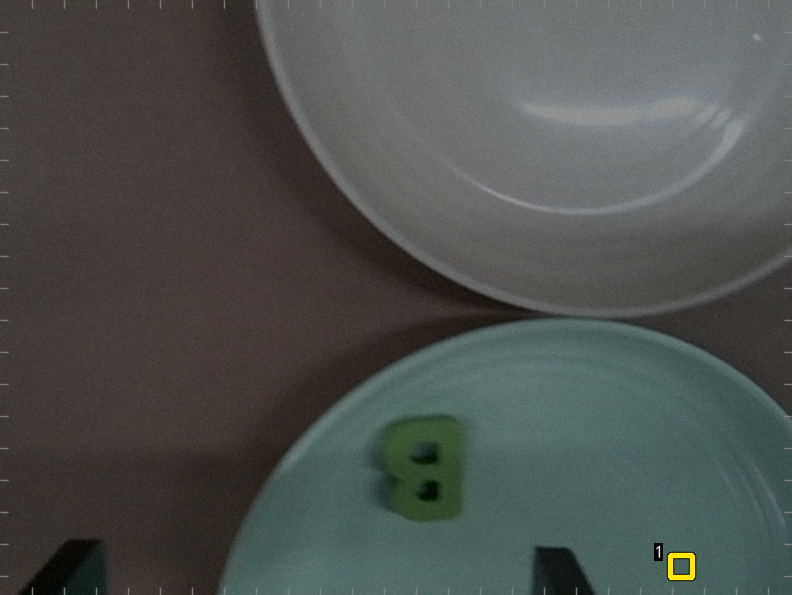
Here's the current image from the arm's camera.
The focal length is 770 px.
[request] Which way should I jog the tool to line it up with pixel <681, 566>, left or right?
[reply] Right.
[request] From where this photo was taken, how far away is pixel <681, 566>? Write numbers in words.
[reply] Twenty-five centimetres.
